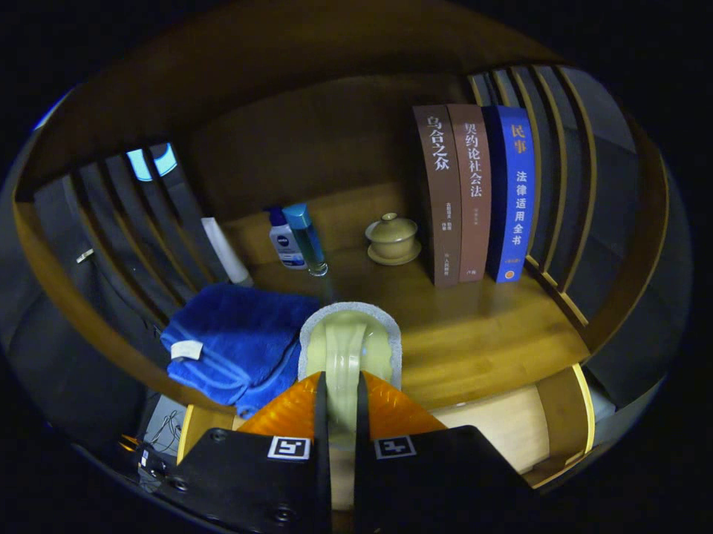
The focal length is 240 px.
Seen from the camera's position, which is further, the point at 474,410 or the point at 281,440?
the point at 474,410

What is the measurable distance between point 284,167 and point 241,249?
8.68 inches

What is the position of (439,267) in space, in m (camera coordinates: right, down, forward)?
(0.110, 0.000, 0.310)

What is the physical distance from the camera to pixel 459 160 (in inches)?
8.71

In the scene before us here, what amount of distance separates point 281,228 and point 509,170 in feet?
1.131

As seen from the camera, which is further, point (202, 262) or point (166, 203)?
point (202, 262)

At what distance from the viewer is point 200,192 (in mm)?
377

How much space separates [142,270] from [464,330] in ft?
1.378

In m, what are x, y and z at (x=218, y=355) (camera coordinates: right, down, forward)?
(-0.149, 0.110, 0.217)

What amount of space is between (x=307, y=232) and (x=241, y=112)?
0.285m

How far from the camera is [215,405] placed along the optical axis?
0.210 m

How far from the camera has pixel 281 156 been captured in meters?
0.363

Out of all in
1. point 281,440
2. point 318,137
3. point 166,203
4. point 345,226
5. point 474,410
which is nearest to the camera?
point 281,440

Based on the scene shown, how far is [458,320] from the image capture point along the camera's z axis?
0.270 metres

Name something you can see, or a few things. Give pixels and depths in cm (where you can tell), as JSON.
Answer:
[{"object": "blue-capped clear bottle", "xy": [308, 237]}, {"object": "white tube", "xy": [226, 252], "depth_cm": 37.2}, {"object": "sponge-backed scrubber", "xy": [349, 345]}, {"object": "wooden countertop", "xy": [486, 334], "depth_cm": 24.0}, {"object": "saucer", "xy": [391, 262], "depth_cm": 37.6}, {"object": "folded blue towel", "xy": [234, 345], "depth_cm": 22.5}]

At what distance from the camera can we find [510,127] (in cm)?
17.3

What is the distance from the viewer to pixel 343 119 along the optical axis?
32.7cm

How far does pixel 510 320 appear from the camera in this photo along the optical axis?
246 mm
